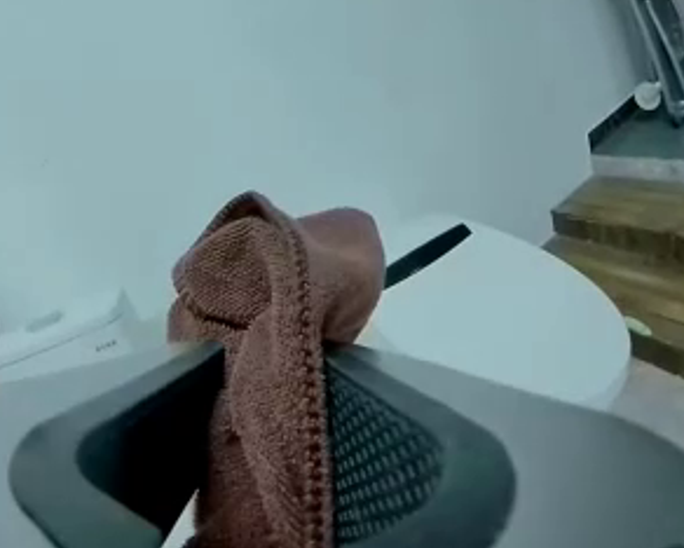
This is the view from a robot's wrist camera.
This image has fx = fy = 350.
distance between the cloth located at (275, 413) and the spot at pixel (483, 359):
58.9 centimeters.
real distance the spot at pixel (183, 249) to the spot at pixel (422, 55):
86.8 centimeters.
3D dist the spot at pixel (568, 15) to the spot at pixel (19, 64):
193.7 centimeters.
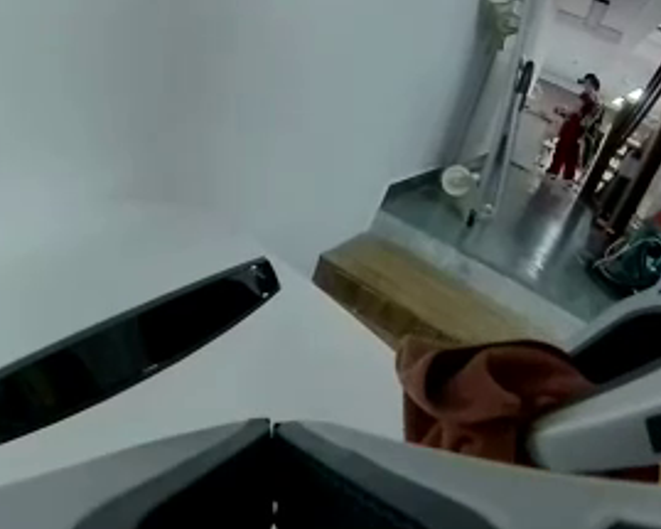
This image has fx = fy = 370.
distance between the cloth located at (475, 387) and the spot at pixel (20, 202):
42.4 centimeters.
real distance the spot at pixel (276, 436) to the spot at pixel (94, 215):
35.8 centimeters.
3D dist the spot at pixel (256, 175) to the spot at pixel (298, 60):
21.4 centimeters.
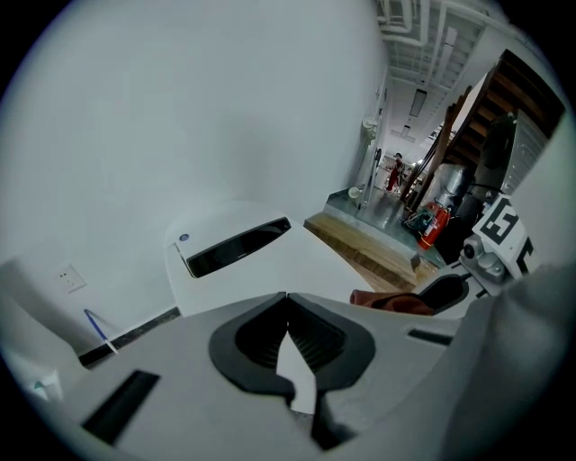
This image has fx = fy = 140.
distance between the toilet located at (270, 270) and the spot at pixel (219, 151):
36.0 centimeters.
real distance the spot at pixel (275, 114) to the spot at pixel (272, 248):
47.4 centimeters.
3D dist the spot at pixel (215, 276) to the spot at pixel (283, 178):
53.9 centimeters.
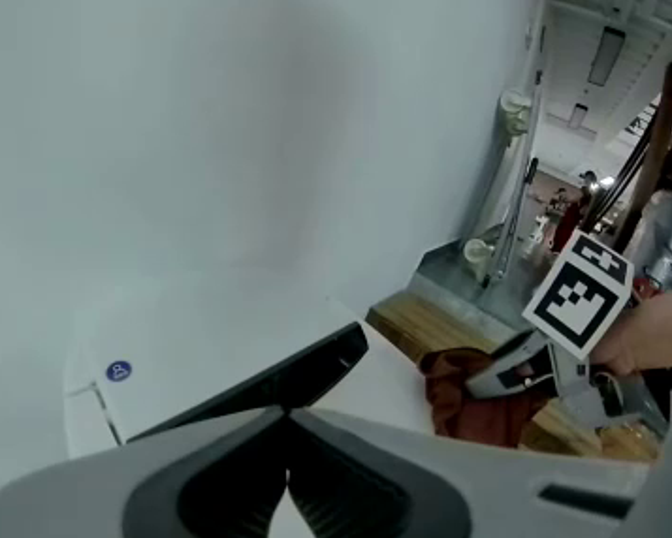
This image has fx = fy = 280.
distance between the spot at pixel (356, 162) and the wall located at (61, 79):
49.4 centimeters.
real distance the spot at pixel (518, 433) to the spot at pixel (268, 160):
46.5 centimeters.
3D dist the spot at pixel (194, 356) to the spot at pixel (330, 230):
42.4 centimeters.
